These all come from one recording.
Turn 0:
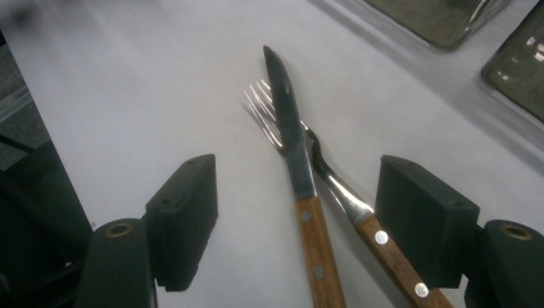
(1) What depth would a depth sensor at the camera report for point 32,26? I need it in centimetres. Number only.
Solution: 24.9
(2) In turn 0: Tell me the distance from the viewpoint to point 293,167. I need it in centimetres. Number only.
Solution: 15.8
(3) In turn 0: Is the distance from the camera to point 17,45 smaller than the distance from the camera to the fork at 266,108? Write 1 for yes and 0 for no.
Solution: 0
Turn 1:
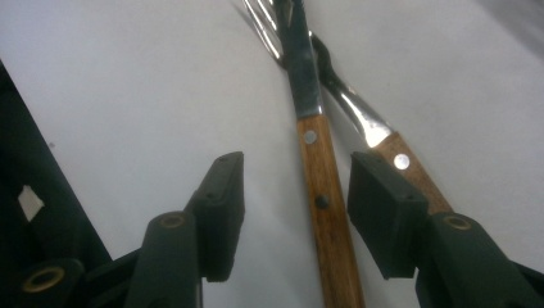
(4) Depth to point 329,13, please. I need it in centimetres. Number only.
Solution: 14.6
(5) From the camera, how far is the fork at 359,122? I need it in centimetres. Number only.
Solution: 11.8
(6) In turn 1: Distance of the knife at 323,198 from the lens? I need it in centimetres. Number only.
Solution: 11.6
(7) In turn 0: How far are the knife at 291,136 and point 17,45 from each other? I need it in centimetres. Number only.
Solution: 26.1
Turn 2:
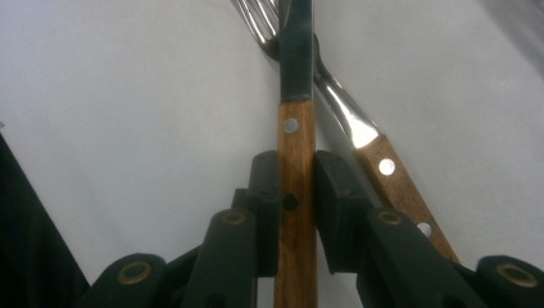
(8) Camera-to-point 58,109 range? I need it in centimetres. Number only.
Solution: 12.8
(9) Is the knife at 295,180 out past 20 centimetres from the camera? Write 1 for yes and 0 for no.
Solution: 0
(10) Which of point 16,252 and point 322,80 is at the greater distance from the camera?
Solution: point 16,252
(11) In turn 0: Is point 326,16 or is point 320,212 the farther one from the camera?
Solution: point 326,16
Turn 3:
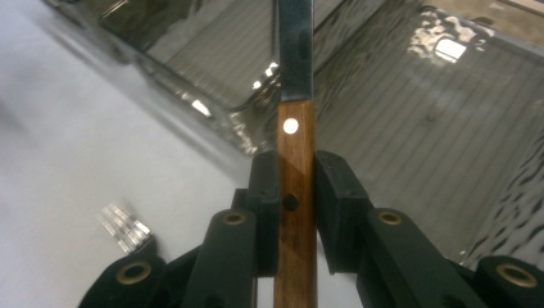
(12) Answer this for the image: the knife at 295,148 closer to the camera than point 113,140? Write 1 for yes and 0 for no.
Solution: 1
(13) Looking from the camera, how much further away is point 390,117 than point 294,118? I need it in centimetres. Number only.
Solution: 16.2
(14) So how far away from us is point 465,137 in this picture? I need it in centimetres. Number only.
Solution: 23.4
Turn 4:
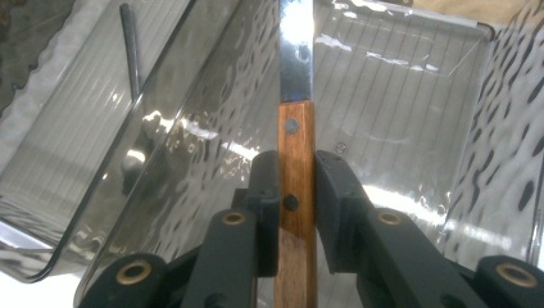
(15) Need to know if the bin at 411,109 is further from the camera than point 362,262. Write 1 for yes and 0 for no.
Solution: 1
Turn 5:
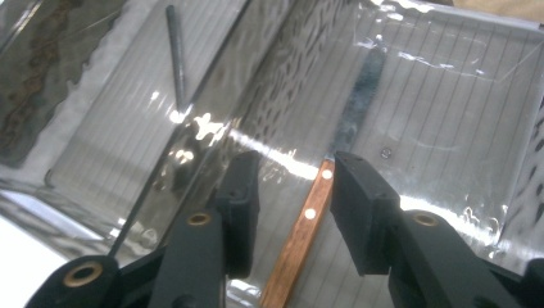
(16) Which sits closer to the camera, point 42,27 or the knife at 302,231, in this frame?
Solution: knife at 302,231
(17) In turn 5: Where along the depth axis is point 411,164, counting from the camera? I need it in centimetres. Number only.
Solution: 18.4
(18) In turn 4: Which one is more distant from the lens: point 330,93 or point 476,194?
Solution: point 330,93
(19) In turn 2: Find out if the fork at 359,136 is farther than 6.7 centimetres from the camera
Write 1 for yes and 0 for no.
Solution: 1
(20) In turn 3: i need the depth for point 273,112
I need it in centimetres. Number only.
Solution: 21.5
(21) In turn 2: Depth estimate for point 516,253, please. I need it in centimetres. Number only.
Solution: 11.7
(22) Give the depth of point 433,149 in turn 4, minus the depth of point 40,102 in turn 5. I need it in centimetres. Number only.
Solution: -4.9
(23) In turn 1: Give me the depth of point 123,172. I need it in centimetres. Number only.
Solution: 14.0
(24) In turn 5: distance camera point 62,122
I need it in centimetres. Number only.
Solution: 24.6
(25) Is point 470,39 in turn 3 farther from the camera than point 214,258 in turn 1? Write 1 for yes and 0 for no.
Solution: 1
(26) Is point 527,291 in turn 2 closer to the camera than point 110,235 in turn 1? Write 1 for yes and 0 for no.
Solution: 1
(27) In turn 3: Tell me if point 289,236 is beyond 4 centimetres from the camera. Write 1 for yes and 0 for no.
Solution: 1
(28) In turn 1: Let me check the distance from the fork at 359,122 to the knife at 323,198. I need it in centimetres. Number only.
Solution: 3.5
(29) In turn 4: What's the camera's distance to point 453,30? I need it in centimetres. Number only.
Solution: 21.1
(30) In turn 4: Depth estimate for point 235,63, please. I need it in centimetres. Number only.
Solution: 16.8
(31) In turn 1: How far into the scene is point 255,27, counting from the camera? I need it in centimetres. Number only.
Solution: 14.9
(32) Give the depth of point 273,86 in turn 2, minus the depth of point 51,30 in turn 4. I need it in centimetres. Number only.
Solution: -11.3
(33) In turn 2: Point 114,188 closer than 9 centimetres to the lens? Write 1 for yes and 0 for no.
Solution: 0
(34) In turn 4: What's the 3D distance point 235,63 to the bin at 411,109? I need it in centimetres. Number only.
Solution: 12.6
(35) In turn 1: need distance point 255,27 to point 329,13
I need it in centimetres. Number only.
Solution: 3.9
